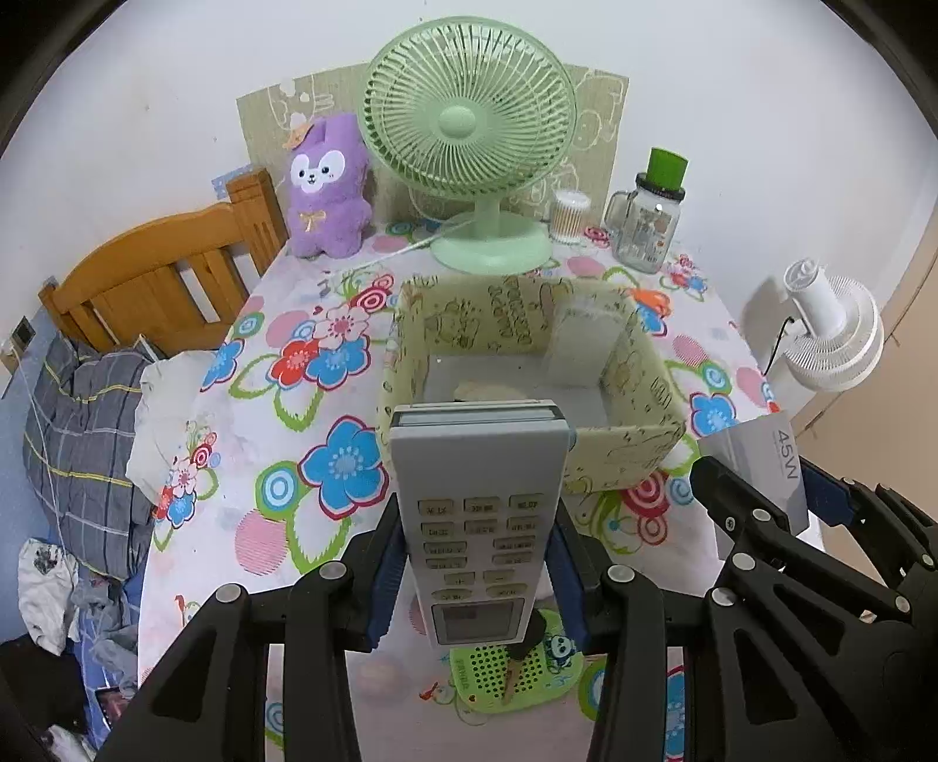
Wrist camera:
Compared with the white remote control, is the fabric storage box at pixel (x=467, y=313) down or up in the picture? -> up
Vertically in the image, from the purple plush to the white remote control: up or down? -> down
Is the width of the white remote control shorter than 6 cm? -> yep
If the robot picked up the fabric storage box at pixel (x=467, y=313) and set it down at the white remote control, would the object move farther from the camera or closer to the camera? -> closer
